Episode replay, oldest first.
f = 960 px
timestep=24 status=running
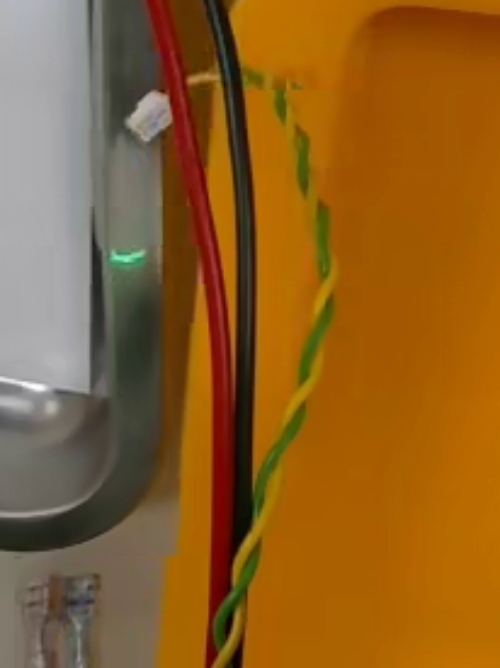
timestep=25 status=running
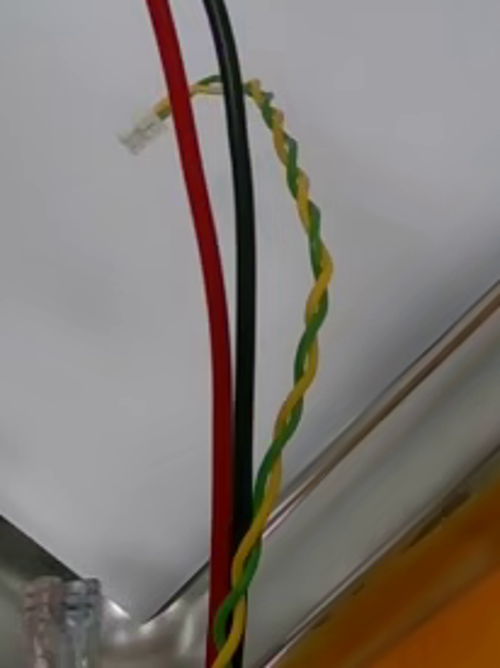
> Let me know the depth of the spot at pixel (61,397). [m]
0.205 m
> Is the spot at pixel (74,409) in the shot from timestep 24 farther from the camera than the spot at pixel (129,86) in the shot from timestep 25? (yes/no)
yes
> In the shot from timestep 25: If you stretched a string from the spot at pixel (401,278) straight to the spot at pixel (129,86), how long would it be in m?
0.064 m
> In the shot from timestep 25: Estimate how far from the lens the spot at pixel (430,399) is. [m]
0.188 m
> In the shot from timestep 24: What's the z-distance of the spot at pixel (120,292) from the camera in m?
0.185 m
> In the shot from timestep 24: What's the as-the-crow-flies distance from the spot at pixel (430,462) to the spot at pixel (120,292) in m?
0.088 m
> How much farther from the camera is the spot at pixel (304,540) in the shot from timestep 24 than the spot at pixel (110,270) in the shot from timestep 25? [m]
0.052 m
